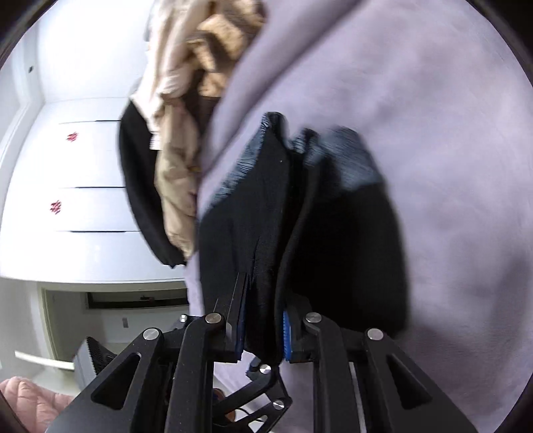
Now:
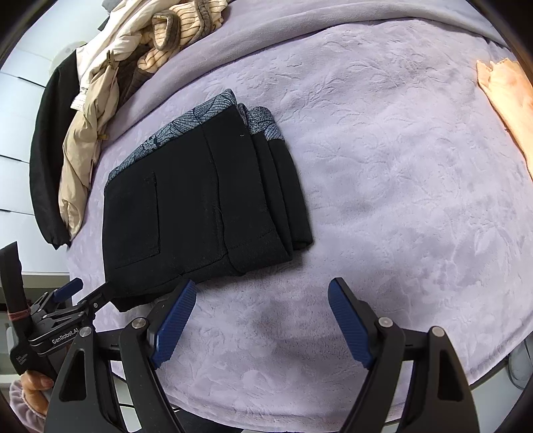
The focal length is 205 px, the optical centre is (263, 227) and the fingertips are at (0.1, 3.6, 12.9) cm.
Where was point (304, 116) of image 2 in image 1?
[403, 131]
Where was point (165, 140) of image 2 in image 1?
[234, 183]
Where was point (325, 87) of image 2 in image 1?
[417, 79]
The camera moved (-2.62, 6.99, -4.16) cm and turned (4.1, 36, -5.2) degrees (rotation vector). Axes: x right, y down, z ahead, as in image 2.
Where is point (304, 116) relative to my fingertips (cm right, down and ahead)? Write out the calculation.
In image 1: (403, 131)
Lens distortion: too large to triangulate
Depth ≈ 20.2 cm
Right of the camera ≈ 4.6 cm
Down from the camera ≈ -12.4 cm
From the fingertips = (right, down, depth) - fingertips = (4.6, -12.4, 20.2) - (0.1, 3.6, 12.9) = (4.5, -16.0, 7.3) cm
Would the fingertips close on that exact spot? no
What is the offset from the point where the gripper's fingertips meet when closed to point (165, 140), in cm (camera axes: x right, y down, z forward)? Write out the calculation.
In image 1: (234, 183)
Lens distortion: too large to triangulate
Depth ≈ 20.3 cm
Right of the camera ≈ -11.3 cm
Down from the camera ≈ -10.1 cm
From the fingertips = (right, down, depth) - fingertips = (-11.3, -10.1, 20.3) - (0.1, 3.6, 12.9) = (-11.4, -13.7, 7.4) cm
Would the fingertips close on that exact spot? no
